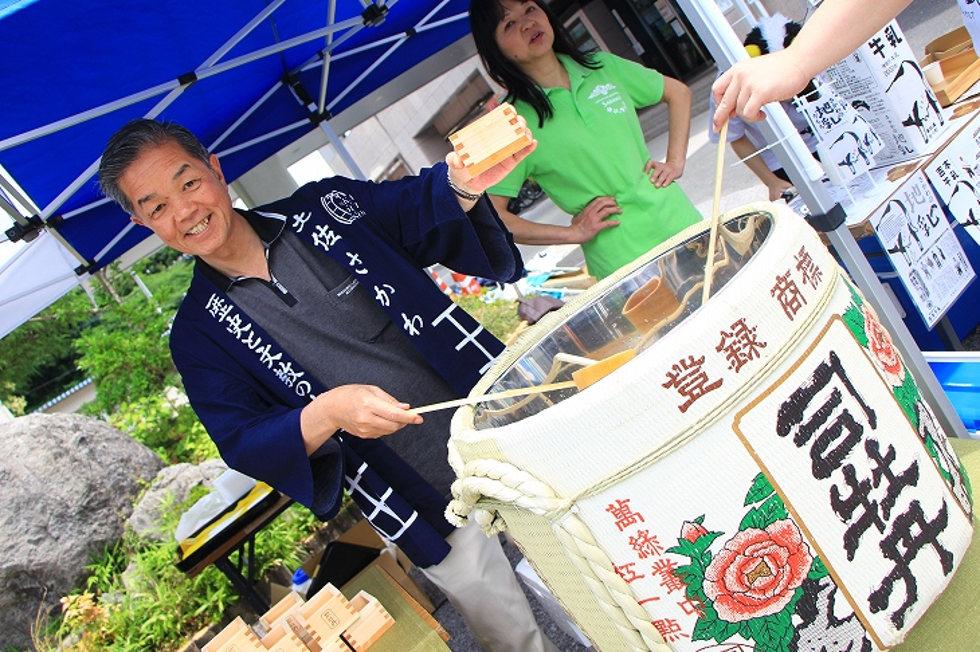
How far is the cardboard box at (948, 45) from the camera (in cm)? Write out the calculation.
Opposite edges: (925, 54), (969, 36)
Physical size ≈ 22.5 cm
Size in pixels = √((969 − 925)² + (54 − 36)²) = 48 px
Focal length ≈ 710 px
Depth = focal length × physical size ÷ size in pixels = 710 × 22.5 ÷ 48 = 332.8 cm
